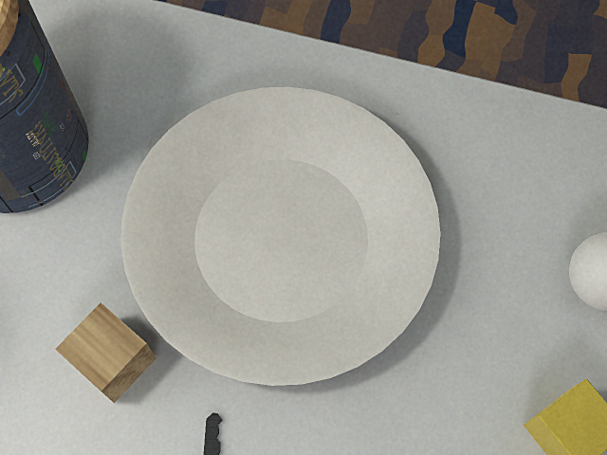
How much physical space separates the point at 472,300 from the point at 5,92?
0.248 m

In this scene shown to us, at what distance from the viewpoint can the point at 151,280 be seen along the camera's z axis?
43.8 centimetres

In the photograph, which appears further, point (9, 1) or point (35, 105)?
point (35, 105)

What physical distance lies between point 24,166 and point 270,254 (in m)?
0.130

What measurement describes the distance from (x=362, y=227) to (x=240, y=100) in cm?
9.5

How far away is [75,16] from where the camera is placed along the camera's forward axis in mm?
512

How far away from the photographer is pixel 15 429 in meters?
0.428

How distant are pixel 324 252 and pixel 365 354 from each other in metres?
0.063

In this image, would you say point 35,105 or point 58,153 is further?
point 58,153

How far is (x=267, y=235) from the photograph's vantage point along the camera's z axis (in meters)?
0.461

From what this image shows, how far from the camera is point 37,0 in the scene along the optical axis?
516mm

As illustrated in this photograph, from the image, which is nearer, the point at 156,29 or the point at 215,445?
the point at 215,445

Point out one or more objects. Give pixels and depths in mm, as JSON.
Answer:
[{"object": "plate", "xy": [280, 236], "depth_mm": 461}]

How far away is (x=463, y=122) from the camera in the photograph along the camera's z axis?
49.0cm

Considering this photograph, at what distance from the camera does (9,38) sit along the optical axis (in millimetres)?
359

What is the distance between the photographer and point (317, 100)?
472 mm

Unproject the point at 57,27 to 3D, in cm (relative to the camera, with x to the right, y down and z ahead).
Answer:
(-14.3, -11.6, 51.0)

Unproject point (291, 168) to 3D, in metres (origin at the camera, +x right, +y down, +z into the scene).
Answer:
(-0.006, -0.032, 0.475)
